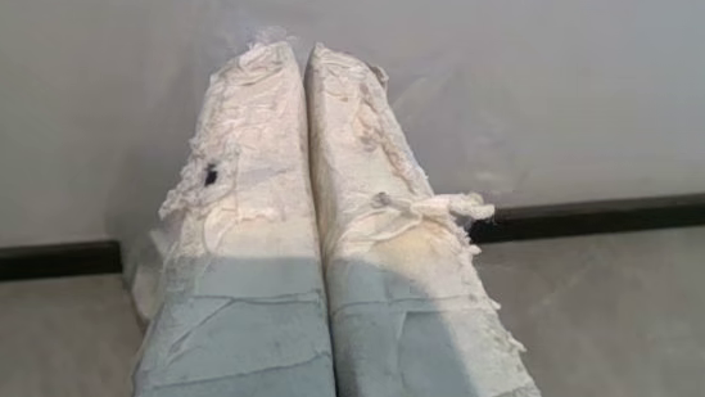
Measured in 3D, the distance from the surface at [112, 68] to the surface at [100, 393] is 31.5 cm.
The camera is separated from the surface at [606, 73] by 79.0 cm.
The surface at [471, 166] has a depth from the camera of 86.0 cm.
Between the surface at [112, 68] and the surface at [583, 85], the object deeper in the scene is the surface at [583, 85].
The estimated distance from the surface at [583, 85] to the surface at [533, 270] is 23.0 cm.
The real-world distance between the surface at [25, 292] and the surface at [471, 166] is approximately 47.5 cm.
